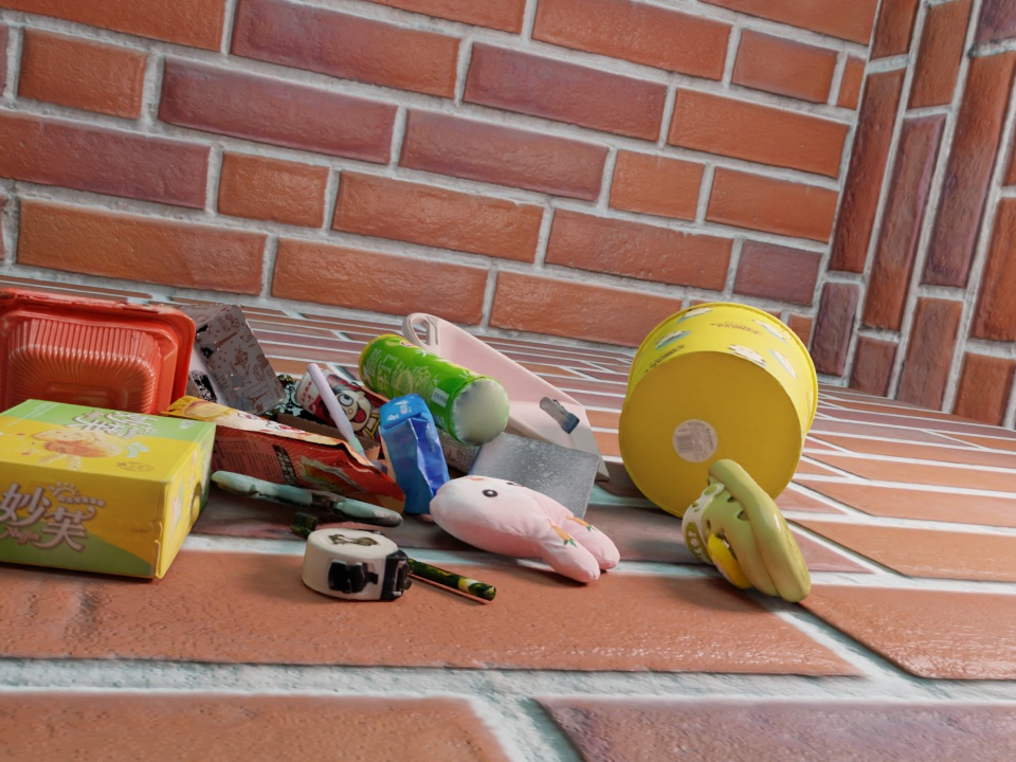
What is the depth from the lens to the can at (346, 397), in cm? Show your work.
Edges: (295, 386), (380, 445)
Physical span parallel to the image plane ≈ 11.8 cm
Apparent span = √((380 - 295)² + (445 - 386)²) = 103 px
Focal length ≈ 970 px
Distance = focal length × physical span / apparent span = 970 × 11.8 / 103 = 111.1 cm
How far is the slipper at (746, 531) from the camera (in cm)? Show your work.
Edges: (702, 491), (804, 599)
Physical span parallel to the image plane ≈ 12.8 cm
Apparent span = √((804 - 702)² + (599 - 491)²) = 149 px
Distance = focal length × physical span / apparent span = 970 × 12.8 / 149 = 83.3 cm
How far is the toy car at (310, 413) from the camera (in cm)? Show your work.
Edges: (279, 382), (361, 392)
Physical span parallel to the image plane ≈ 10.0 cm
Apparent span = √((361 - 279)² + (392 - 382)²) = 83 px
Distance = focal length × physical span / apparent span = 970 × 10.0 / 83 = 116.9 cm
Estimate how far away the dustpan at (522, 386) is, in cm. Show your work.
Edges: (402, 327), (598, 451)
Physical span parallel to the image plane ≈ 28.8 cm
Apparent span = √((598 - 402)² + (451 - 327)²) = 232 px
Distance = focal length × physical span / apparent span = 970 × 28.8 / 232 = 120.4 cm
